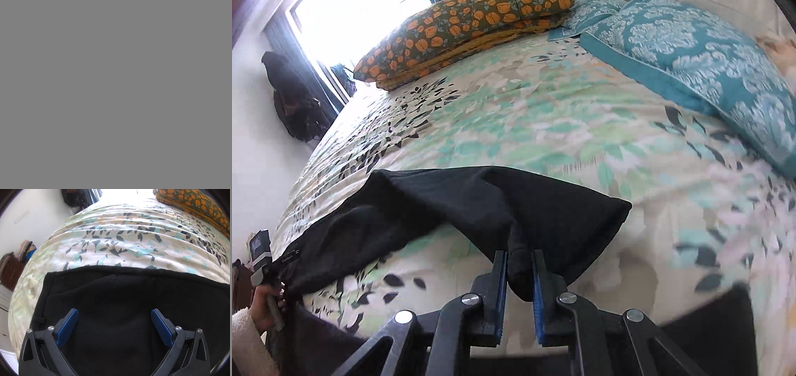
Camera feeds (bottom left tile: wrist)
In terms of distance to the camera, between the leaf-print bedspread near (115,239) and the spot at pixel (159,319) the larger belongs to the leaf-print bedspread near (115,239).
The camera is separated from the spot at pixel (161,322) by 7.8cm.
The nearer to the camera, of the spot at pixel (94,306) and the spot at pixel (101,220), is the spot at pixel (94,306).
From where the picture was taken, the pants near (122,304) is about 11.3cm away.
When the spot at pixel (120,268) and the spot at pixel (90,254) are compared by distance to the camera, the closer is the spot at pixel (120,268).
The direct distance between the leaf-print bedspread near (115,239) and the pants near (122,304) works out to 15.9cm.
distance from the spot at pixel (94,306) to the spot at pixel (101,220) is roughly 33.2cm
In camera coordinates, the spot at pixel (111,315) has a depth of 10.7cm.
